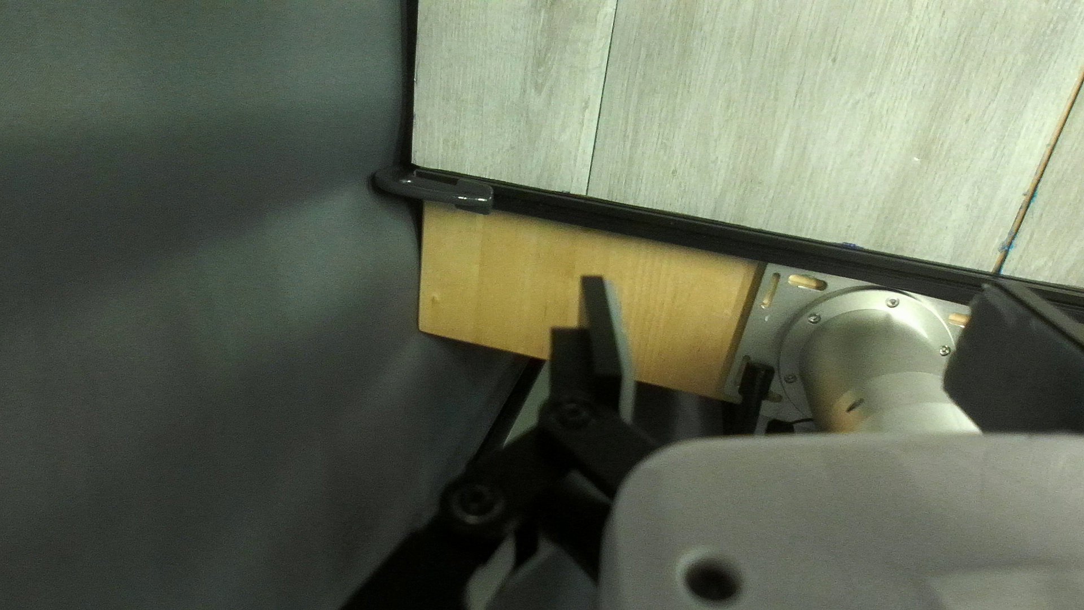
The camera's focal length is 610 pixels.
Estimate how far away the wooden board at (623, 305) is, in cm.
54.1
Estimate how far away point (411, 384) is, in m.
0.595
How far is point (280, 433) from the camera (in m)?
0.437
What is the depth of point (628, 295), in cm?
52.5
